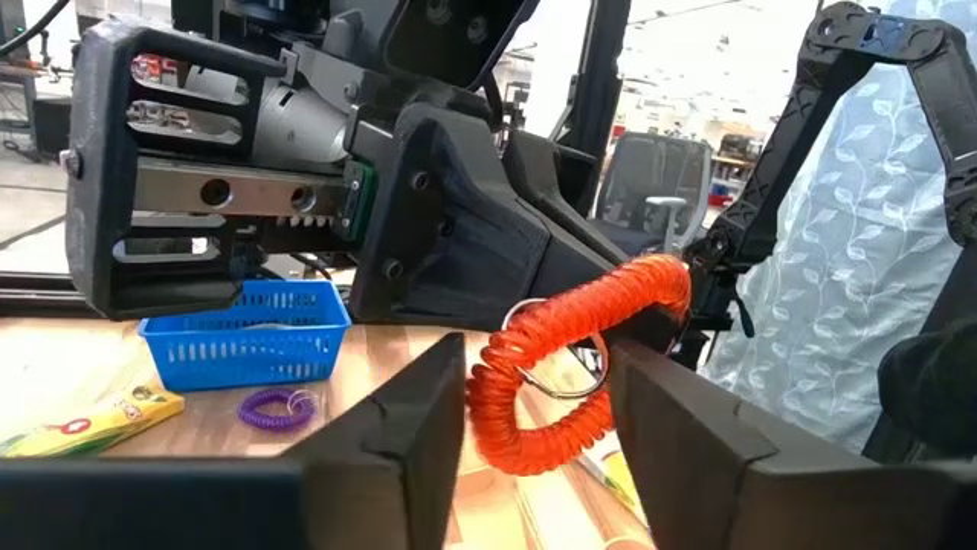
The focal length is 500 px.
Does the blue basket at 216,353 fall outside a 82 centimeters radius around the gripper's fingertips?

no

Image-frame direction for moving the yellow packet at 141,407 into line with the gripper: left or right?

right

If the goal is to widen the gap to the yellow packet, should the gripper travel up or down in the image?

up

